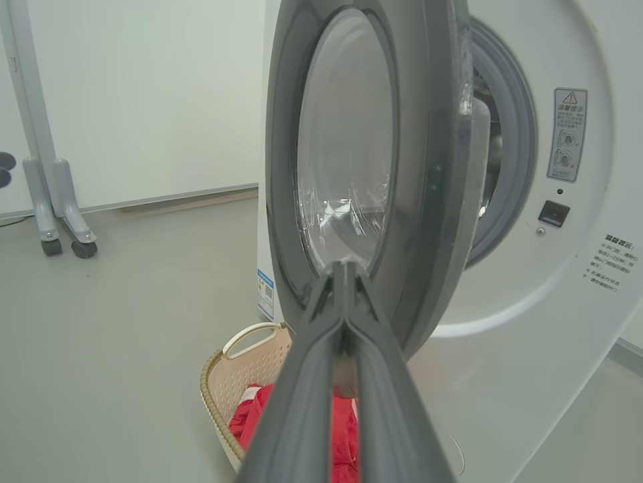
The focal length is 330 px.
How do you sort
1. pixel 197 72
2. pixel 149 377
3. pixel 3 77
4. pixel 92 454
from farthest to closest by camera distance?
pixel 197 72 → pixel 3 77 → pixel 149 377 → pixel 92 454

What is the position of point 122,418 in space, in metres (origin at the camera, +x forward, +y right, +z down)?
(0.572, -0.359, 0.318)

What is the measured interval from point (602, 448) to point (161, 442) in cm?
82.0

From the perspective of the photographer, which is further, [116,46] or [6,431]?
[116,46]

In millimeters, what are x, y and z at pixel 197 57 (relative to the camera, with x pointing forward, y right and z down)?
(1229, -441, -651)

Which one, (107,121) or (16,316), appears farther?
(107,121)

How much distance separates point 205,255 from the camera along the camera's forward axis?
1.164 metres

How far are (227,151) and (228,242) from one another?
39.8 centimetres

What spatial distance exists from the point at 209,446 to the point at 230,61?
1288 millimetres

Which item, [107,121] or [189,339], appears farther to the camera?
[107,121]

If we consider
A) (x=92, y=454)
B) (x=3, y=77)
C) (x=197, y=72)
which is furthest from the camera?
(x=197, y=72)

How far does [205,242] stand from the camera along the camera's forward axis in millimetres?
1234

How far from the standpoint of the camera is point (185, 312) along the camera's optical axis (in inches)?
34.39

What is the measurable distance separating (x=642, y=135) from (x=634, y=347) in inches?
33.55

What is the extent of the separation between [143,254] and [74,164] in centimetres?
35.0

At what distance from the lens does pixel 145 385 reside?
64.7 cm

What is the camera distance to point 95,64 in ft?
3.473

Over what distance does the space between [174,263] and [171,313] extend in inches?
11.07

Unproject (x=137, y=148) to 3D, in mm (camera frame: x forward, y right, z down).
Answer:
(1189, -640, -321)

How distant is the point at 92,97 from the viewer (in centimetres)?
107.5

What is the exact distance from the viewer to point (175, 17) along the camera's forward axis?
115.2cm

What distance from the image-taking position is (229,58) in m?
1.296

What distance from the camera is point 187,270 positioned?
3.532ft
